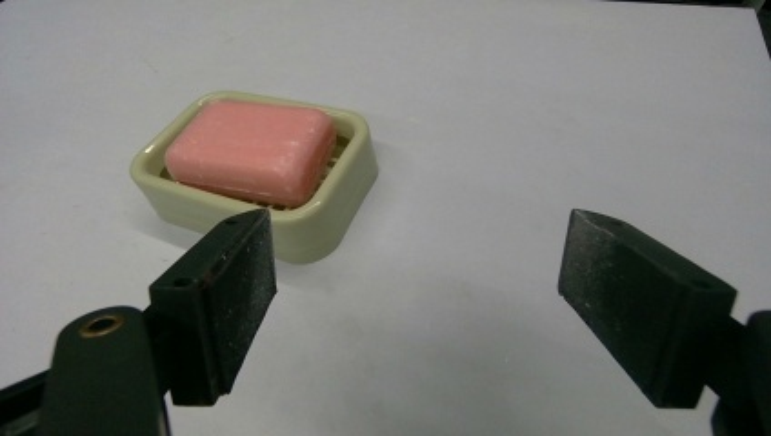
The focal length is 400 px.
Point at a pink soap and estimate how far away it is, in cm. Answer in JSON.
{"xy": [250, 151], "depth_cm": 19.2}
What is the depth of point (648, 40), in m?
0.294
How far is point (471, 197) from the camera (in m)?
0.218
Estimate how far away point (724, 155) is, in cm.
21.8
